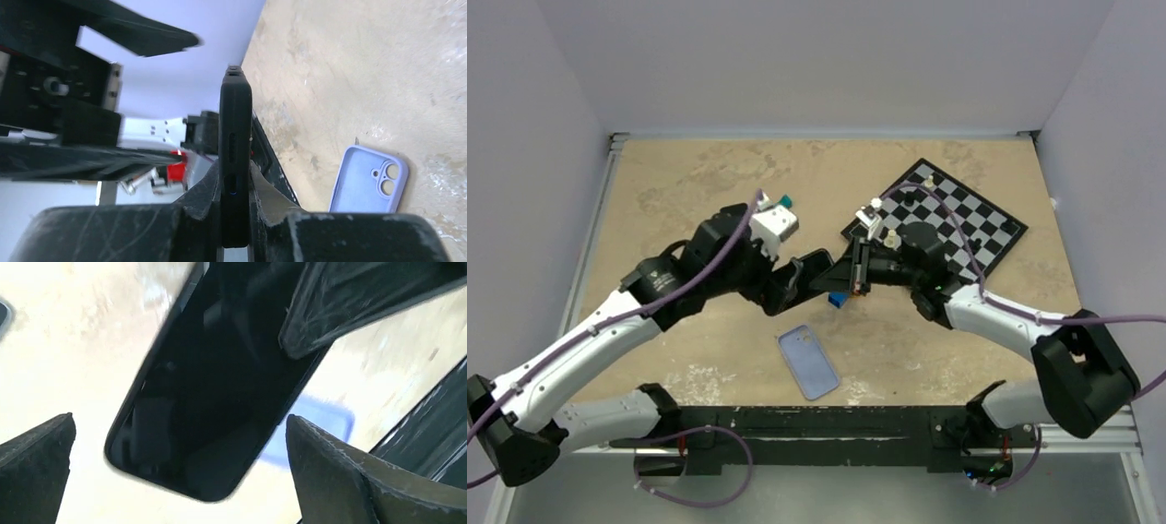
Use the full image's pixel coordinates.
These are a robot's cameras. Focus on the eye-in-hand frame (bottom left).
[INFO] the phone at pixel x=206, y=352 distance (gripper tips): 3.3 cm
